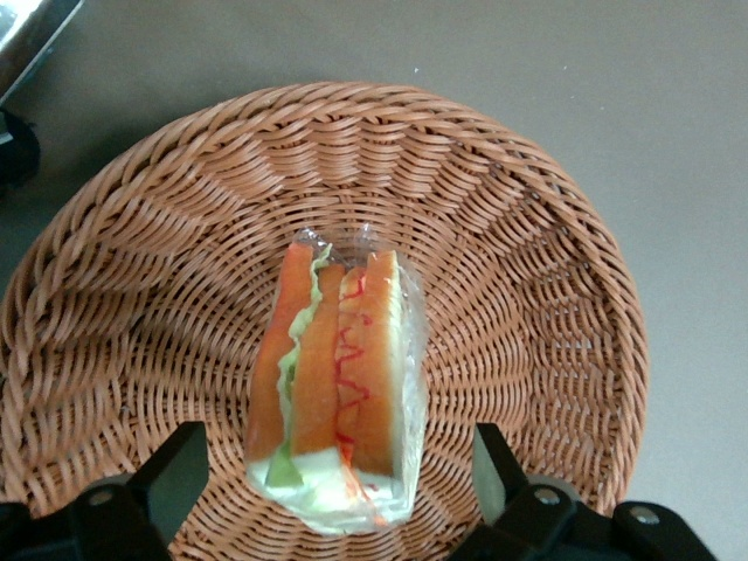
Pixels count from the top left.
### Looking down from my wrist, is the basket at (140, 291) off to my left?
yep

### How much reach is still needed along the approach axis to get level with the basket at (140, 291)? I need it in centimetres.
5.4

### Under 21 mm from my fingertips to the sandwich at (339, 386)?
nope

